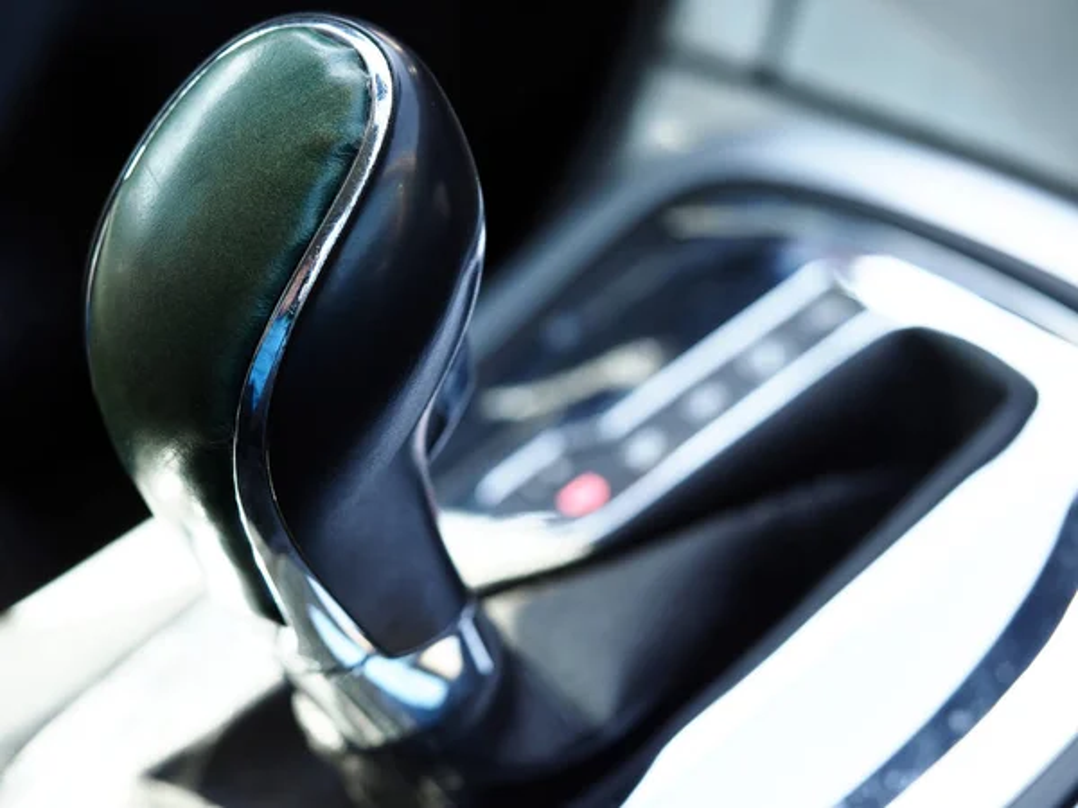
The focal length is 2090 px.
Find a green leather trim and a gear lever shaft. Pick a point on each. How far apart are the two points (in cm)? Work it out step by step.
Green leather trim: pixel (216, 259), depth ≈ 32.2 cm
Gear lever shaft: pixel (302, 351), depth ≈ 31.9 cm
Gap in the image plane ≈ 2.0 cm
Depth gap = 32.2 − 31.9 = 0.3 cm
Distance = √(gap in the image plane² + depth gap²) = √(2.0² + 0.3²) = 2.0 cm
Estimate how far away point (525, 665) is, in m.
0.42
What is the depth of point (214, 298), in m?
0.32
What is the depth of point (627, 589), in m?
0.43
